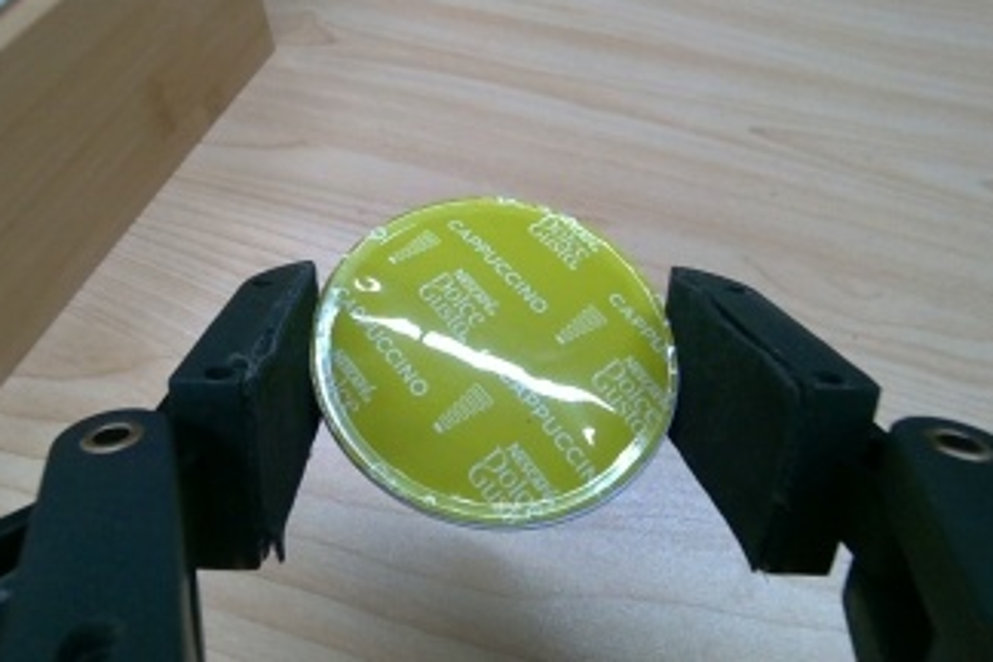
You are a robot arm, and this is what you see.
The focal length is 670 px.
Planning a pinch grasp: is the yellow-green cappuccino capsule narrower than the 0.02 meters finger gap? no
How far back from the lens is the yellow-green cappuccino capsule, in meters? 0.081 meters
